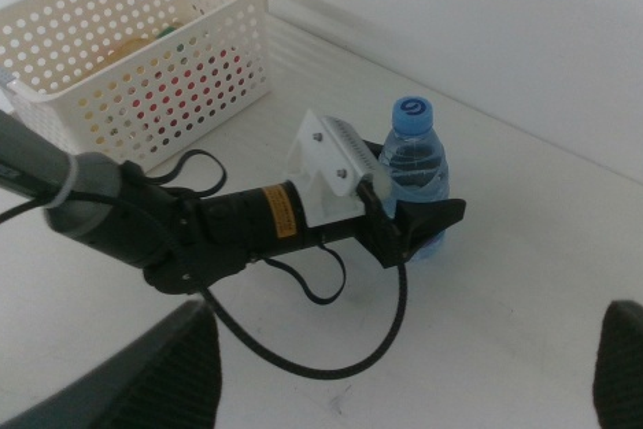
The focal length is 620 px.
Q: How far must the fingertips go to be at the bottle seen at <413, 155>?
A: approximately 378 mm
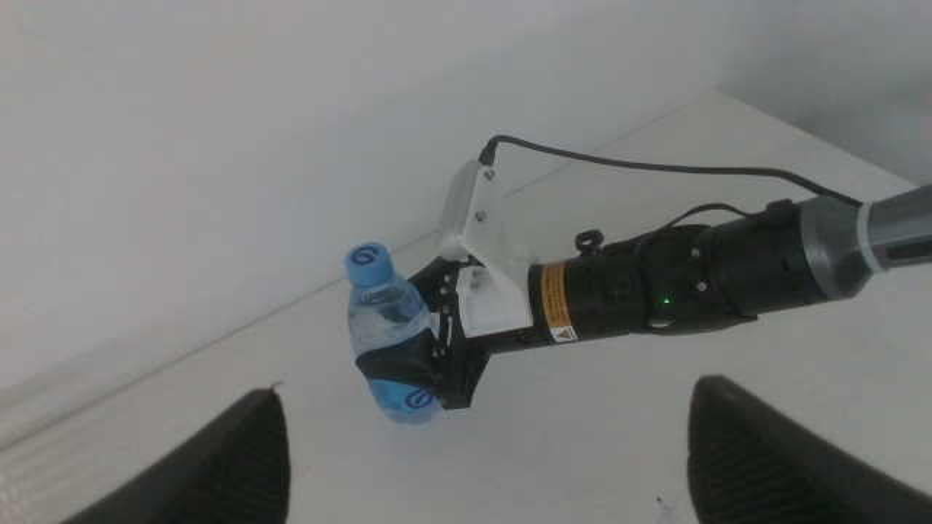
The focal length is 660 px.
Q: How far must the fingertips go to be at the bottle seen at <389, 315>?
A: approximately 329 mm
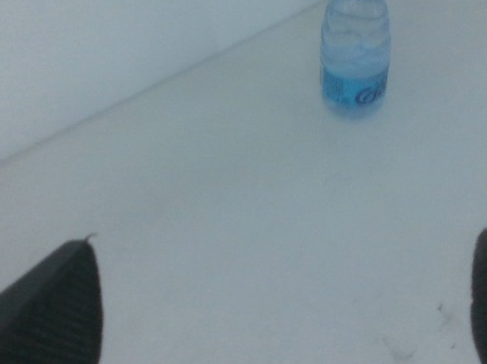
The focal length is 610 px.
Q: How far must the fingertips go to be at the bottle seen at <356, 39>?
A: approximately 432 mm
